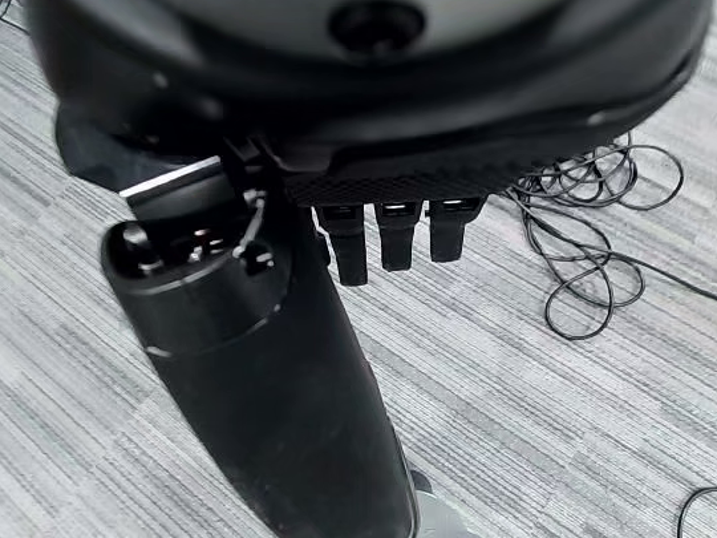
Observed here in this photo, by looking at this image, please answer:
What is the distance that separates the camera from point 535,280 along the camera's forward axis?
2.291ft

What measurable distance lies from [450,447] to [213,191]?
25.45 inches

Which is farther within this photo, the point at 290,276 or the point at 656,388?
the point at 656,388

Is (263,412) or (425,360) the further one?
(425,360)

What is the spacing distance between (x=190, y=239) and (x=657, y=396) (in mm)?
766

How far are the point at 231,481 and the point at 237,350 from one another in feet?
0.111

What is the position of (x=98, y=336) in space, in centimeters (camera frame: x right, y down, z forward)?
(-49.9, 13.0, 75.3)

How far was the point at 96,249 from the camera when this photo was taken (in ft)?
2.646

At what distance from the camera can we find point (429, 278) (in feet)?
2.346

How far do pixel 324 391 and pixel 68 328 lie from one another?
88.9 cm

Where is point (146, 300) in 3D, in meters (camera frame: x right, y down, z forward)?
(-0.035, 0.005, 0.065)

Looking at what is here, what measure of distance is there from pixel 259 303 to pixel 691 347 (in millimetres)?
796

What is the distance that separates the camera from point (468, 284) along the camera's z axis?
706 mm

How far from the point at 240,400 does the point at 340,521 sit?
0.138ft

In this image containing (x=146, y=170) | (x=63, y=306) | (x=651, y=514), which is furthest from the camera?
(x=63, y=306)

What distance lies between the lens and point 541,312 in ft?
2.227

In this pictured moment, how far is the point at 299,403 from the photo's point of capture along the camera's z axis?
0.078 metres

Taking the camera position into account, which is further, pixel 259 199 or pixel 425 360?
pixel 425 360

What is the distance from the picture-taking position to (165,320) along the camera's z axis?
0.066 meters

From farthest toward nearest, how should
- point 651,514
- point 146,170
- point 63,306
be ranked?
point 63,306
point 651,514
point 146,170

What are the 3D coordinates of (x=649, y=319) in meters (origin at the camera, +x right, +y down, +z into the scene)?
(0.472, 0.083, 0.660)

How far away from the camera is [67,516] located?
65.7 centimetres

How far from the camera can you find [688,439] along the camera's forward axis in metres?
0.597
